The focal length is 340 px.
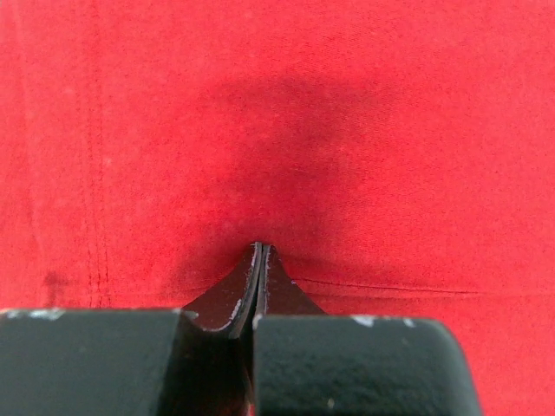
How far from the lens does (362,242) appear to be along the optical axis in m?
0.147

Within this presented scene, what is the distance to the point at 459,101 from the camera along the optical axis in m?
0.141

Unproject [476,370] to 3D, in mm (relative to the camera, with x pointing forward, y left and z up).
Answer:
(159, -95, -76)

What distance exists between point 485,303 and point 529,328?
25 millimetres

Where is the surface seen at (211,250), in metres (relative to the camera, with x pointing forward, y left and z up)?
(0.144, 0.028, -0.017)

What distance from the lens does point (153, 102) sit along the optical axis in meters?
0.133

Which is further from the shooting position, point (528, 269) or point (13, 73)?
point (528, 269)

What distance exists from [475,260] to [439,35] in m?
0.098

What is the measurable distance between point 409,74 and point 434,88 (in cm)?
1.2

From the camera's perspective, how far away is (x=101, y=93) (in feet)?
0.434

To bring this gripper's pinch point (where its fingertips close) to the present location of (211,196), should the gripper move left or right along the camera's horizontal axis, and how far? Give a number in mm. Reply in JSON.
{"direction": "left", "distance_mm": 21}

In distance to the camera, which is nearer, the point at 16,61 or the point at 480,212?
the point at 16,61

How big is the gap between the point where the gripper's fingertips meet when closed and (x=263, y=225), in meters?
0.012

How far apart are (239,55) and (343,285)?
0.105 metres

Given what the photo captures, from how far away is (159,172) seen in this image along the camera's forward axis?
139 millimetres

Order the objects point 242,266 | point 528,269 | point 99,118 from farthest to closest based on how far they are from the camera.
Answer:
point 528,269 > point 99,118 > point 242,266

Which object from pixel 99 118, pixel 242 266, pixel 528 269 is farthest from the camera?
pixel 528 269

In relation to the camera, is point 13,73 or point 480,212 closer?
point 13,73

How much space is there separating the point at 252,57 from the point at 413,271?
0.113 meters

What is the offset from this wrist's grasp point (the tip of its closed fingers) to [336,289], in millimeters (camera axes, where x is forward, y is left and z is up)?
(1, -33, -18)

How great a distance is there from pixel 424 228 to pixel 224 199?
0.088 m

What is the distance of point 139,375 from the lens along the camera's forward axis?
0.098ft

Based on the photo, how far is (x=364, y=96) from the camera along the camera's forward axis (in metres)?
0.138

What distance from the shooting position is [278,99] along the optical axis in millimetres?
136

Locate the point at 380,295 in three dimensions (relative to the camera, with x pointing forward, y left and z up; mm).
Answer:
(153, -47, -38)

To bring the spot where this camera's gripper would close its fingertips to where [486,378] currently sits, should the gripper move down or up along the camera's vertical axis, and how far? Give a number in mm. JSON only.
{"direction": "down", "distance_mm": 62}

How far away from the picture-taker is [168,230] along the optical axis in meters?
0.142
